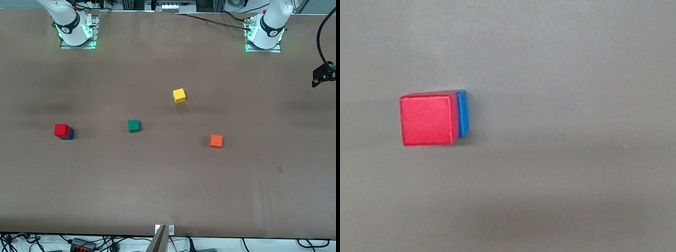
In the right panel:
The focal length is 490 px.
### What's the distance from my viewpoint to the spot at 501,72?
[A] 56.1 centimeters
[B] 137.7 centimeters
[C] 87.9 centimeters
[A]

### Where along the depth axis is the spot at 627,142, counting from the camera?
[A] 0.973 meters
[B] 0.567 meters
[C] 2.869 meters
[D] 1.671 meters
[B]

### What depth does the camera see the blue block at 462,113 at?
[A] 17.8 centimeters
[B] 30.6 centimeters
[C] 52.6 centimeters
[C]

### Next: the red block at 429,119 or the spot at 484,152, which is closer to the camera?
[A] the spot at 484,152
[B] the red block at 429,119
[B]

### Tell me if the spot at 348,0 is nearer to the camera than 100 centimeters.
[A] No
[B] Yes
[B]

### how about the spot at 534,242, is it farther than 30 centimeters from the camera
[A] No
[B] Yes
[B]

